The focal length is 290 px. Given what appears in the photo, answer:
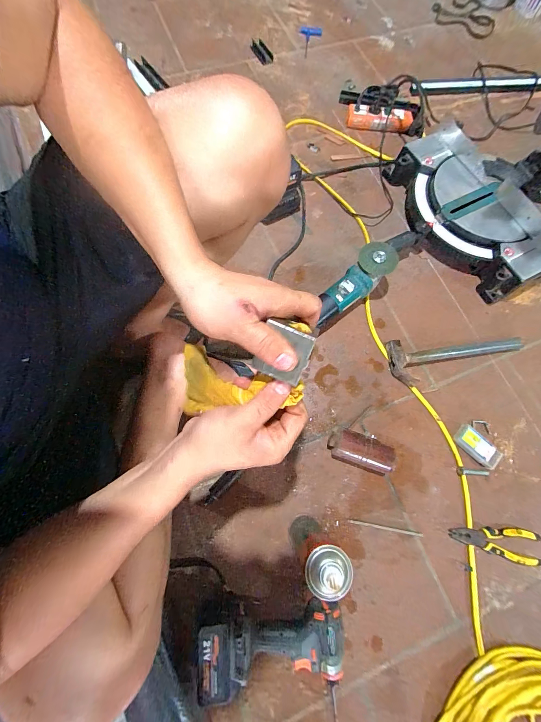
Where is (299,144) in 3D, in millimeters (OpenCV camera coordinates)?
(85, -646, 868)

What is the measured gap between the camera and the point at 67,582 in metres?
0.27

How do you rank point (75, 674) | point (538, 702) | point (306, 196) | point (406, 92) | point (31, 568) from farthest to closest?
1. point (406, 92)
2. point (306, 196)
3. point (538, 702)
4. point (75, 674)
5. point (31, 568)

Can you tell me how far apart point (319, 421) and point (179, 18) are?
1518mm

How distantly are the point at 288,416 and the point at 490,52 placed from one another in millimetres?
1586

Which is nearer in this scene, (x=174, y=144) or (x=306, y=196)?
(x=174, y=144)

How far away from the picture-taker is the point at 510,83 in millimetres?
1011

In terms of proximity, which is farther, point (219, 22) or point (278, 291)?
point (219, 22)

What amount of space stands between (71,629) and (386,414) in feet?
1.98

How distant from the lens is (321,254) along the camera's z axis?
0.76m

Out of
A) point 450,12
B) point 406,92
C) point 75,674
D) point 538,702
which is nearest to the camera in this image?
point 75,674

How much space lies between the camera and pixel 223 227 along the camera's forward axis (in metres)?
0.34

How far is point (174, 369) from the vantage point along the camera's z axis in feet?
1.64

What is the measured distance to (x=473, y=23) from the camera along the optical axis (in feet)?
3.66

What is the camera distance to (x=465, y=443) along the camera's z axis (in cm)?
61.8

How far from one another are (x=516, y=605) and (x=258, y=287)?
0.78 meters

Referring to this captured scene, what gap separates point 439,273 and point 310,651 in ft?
2.79

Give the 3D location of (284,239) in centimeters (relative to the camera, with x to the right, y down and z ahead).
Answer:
(3.7, -32.1, 77.1)

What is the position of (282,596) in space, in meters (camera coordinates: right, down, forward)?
(0.022, 0.414, 0.512)

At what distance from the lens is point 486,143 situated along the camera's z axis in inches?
36.27

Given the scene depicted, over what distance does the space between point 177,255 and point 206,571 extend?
544 millimetres

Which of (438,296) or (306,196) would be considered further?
(306,196)

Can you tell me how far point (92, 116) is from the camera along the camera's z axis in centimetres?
23.6
